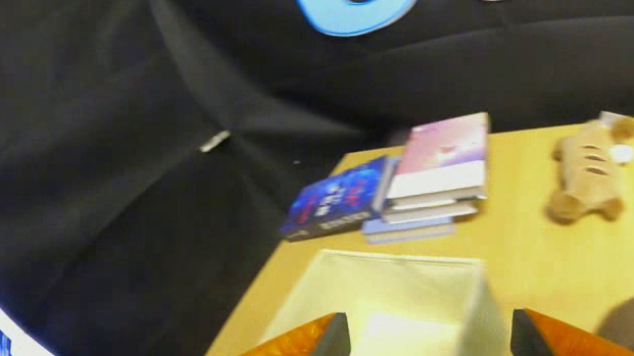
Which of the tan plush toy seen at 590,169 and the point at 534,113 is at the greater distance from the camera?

point at 534,113

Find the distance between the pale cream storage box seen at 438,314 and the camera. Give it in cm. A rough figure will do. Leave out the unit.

35

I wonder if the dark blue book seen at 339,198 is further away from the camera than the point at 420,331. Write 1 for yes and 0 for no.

1

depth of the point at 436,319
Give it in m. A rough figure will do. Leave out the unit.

0.36

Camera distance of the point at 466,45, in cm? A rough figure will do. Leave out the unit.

62

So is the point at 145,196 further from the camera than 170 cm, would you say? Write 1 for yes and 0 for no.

0

